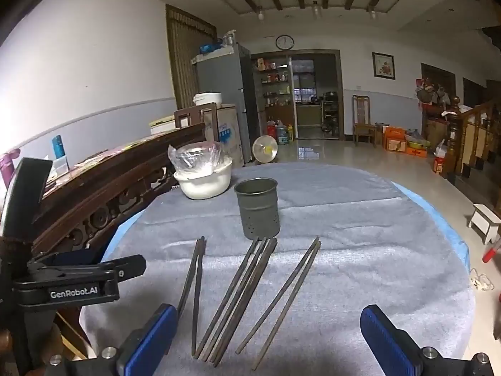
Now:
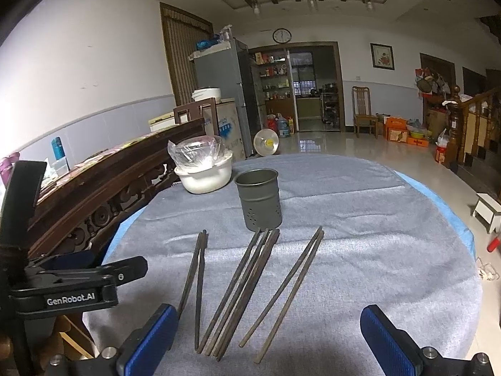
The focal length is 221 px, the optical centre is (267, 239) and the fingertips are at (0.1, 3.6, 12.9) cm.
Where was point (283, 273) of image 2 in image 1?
[280, 282]
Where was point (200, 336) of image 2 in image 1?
[197, 342]
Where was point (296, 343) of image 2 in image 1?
[291, 351]
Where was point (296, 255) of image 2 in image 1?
[292, 265]
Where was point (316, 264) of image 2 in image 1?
[313, 275]
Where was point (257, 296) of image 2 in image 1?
[253, 304]
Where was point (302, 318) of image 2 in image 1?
[298, 327]
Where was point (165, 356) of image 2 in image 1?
[163, 361]
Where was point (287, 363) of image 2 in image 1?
[282, 370]
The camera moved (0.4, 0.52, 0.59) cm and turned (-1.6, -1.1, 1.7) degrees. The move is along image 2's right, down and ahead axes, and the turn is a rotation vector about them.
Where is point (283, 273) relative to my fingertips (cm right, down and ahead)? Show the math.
In image 1: (280, 282)
Lens distortion: small
With the camera's turn undone = (280, 282) rotated by (1.6, 1.1, -1.7) degrees = (285, 275)
Disparity in x = 285 - 283 = 2 px, too small to triangulate
Depth by eye ≈ 33.6 cm
Right of the camera = (x - centre x) × depth / focal length = (283 - 267) × 33.6 / 221 = 2.4 cm
Down from the camera = (y - centre y) × depth / focal length = (273 - 239) × 33.6 / 221 = 5.2 cm
From the fingertips = (right, down, depth) - fingertips = (2.4, 5.2, 33.6) - (0.1, 3.6, 12.9) = (2.3, 1.6, 20.7) cm
Would closing now pinch that exact spot? no
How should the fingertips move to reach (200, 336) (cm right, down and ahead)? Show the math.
In image 1: (197, 342)
Lens distortion: too large to triangulate
Depth by eye ≈ 25.8 cm
Right of the camera ≈ -8.7 cm
Down from the camera ≈ 12.5 cm
From the fingertips = (right, down, depth) - fingertips = (-8.7, 12.5, 25.8) - (0.1, 3.6, 12.9) = (-8.8, 8.9, 12.9) cm
Would closing now pinch that exact spot? no
